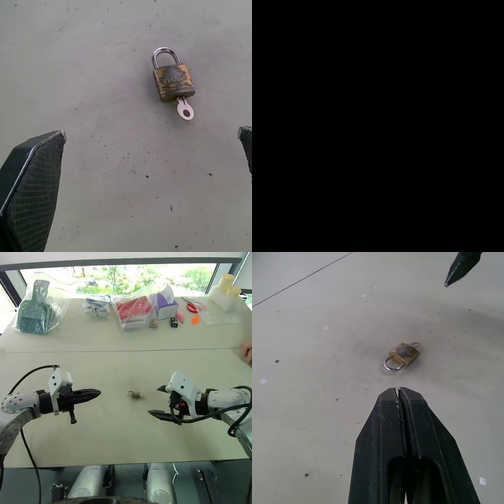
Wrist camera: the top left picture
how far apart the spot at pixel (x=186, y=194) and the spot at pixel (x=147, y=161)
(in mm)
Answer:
32
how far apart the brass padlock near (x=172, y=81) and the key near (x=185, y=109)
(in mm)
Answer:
21
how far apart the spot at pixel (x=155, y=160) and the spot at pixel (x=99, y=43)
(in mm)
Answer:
106
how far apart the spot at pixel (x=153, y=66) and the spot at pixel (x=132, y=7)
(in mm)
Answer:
65
